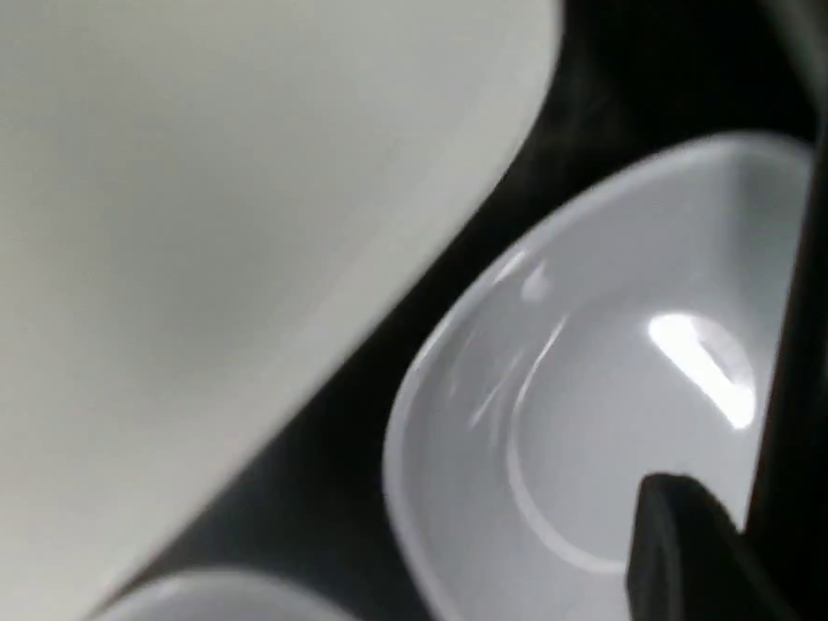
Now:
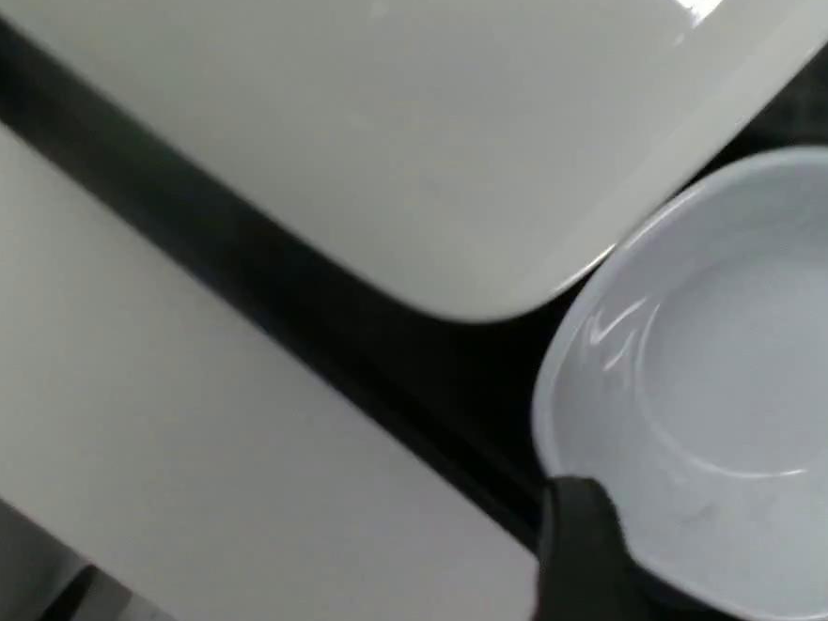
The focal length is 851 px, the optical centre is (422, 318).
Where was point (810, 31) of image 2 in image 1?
[262, 421]
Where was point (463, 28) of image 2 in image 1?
out of view
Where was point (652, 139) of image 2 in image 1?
[129, 506]
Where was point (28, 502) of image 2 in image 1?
out of view
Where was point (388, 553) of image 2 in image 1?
out of view
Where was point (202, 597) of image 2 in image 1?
out of view
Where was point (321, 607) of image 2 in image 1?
out of view
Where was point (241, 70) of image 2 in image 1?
out of view
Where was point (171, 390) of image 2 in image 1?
out of view
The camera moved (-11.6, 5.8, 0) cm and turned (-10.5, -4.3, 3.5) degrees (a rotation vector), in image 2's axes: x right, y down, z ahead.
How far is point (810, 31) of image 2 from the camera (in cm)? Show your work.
Same point in image 1: (262, 421)
Lens distortion: small
With the camera's turn undone = (262, 421) rotated by (10.5, 4.3, -3.5) degrees = (330, 272)
Disparity in x = 330 − 810 = -480 px
Pixels from centre = 330 − 422 = -92 px
Depth = (focal length × move right − pixels from centre × move ahead) ÷ disparity = (851 × (-11.6) − (-92) × 0) ÷ (-480) = (-9871.6 − 0) ÷ (-480) = -9871.6 ÷ (-480) = 20.6 cm
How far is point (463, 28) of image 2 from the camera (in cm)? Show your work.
Same point in image 1: out of view, so can't triangulate
Estimated depth ≈ 22.5 cm
